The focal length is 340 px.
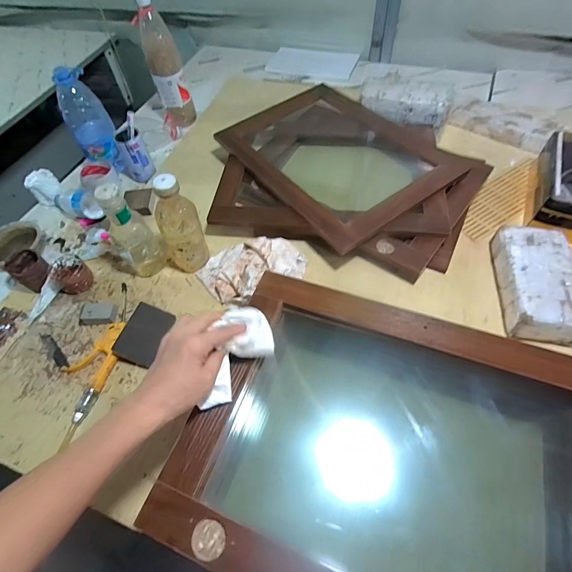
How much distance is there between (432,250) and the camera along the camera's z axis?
2.143 ft

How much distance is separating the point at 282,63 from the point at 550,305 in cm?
109.4

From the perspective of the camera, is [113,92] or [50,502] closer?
[50,502]

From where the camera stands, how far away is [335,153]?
0.856m

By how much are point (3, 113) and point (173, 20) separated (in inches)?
26.36

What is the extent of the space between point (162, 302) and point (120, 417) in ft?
1.171

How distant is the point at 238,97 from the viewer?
1101 mm

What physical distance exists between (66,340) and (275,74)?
1.032 meters

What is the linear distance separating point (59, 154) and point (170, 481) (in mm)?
1729

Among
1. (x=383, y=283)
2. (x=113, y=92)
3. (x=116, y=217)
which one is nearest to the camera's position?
(x=116, y=217)

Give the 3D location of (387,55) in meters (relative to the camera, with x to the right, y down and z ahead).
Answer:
(0.329, -0.751, 1.144)

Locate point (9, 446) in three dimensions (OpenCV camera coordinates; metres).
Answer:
(-0.437, 0.253, 0.522)

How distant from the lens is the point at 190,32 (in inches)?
49.94

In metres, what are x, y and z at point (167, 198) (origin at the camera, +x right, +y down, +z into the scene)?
(-0.194, -0.142, 0.555)

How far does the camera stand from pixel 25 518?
27.0 cm

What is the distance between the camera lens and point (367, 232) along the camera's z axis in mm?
638

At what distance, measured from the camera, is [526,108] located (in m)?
0.947

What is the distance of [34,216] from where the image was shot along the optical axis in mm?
856

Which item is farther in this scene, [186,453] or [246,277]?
[246,277]

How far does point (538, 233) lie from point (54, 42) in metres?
1.823

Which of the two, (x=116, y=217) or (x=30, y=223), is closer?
(x=116, y=217)

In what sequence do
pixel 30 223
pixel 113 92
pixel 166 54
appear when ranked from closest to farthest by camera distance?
pixel 30 223
pixel 166 54
pixel 113 92

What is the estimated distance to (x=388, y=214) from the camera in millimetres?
659
